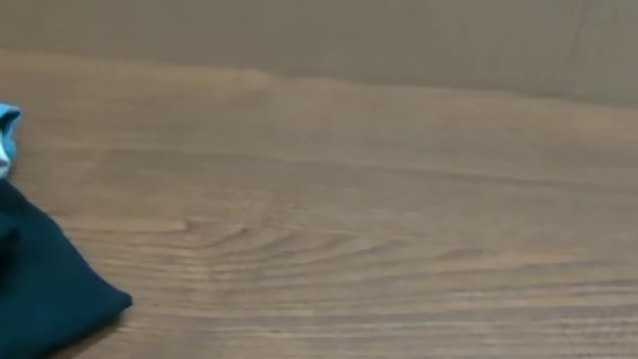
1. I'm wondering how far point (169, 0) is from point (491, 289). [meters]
0.392 meters
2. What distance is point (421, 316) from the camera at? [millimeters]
349 millimeters
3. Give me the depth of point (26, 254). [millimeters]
315 millimeters
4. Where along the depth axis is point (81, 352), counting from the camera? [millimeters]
307 millimeters
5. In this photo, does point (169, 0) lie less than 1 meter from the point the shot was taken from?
yes
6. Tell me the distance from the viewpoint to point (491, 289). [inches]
14.7 inches
